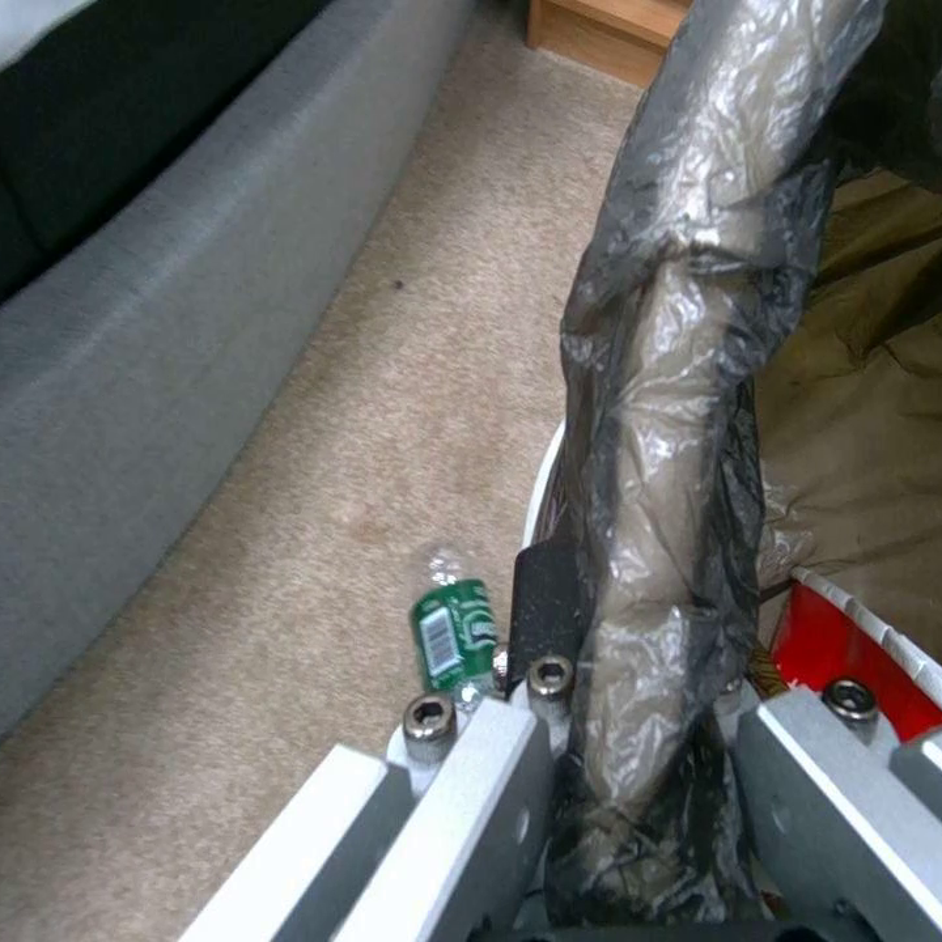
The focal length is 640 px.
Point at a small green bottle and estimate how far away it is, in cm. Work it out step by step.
Pixel: (454, 636)
Endpoints: (414, 636), (493, 620)
Span in the image = √((493 - 414)² + (636 - 620)²) = 81 px
Physical span ≈ 5.4 cm
Depth = focal length × physical span / span in the image = 640 × 5.4 / 81 = 42.7 cm
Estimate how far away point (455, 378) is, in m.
0.598
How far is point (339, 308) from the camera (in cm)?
60.7
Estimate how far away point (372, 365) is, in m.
0.585
